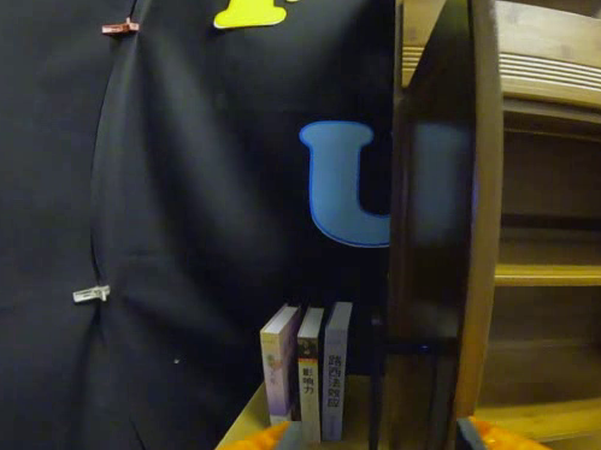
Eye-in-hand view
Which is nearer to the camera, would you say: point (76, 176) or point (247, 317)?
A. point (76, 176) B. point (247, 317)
A. point (76, 176)
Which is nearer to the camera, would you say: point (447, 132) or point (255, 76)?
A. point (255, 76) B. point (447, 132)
B. point (447, 132)
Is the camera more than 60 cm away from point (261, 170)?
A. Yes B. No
A. Yes
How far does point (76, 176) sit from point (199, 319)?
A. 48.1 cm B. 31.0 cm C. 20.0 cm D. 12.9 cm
A. 48.1 cm
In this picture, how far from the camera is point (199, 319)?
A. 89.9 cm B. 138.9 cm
A. 89.9 cm
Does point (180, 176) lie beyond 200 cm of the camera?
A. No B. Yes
A. No
